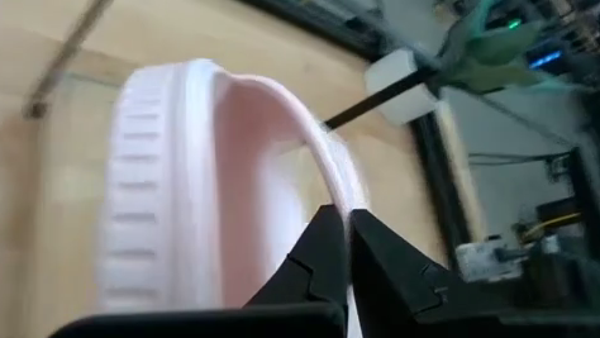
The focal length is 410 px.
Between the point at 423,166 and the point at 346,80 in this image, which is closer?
the point at 346,80

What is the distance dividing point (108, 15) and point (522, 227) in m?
3.515

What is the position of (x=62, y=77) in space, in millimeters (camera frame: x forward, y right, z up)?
(276, -160, 62)

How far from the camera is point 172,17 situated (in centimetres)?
36.1

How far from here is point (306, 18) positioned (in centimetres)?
49.2

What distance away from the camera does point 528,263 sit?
530mm

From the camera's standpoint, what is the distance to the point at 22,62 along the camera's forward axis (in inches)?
10.27

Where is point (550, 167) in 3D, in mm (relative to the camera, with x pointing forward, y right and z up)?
(1029, 639, 3)

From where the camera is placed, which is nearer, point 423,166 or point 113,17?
point 113,17

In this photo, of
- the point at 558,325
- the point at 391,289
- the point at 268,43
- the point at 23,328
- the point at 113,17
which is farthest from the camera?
the point at 268,43

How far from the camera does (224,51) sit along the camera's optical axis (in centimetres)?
39.4

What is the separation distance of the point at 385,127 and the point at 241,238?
457 millimetres

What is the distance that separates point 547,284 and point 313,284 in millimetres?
532

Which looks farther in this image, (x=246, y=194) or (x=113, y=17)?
(x=113, y=17)

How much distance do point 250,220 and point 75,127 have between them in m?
0.187

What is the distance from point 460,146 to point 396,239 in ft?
2.329

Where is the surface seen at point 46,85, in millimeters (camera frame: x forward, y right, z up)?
(266, -165, 54)

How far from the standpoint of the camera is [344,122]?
1.478 feet

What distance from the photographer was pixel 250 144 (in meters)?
0.146

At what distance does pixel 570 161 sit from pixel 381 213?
707mm

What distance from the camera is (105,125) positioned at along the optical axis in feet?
0.935

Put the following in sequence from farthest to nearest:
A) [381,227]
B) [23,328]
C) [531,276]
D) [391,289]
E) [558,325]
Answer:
[531,276], [23,328], [381,227], [391,289], [558,325]

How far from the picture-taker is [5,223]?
227 mm
